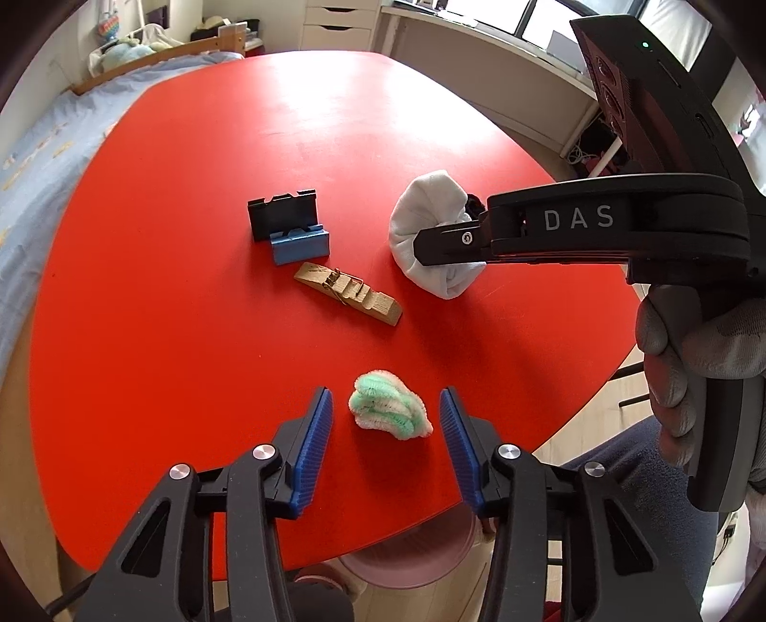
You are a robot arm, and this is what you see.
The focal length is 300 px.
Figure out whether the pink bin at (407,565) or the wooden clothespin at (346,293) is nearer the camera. the wooden clothespin
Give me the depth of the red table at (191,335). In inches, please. 4.9 in
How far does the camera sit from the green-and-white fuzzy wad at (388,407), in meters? 0.112 m
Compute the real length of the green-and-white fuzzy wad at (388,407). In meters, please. 0.033 m
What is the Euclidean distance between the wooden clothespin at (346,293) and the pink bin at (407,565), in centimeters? 44.2 cm
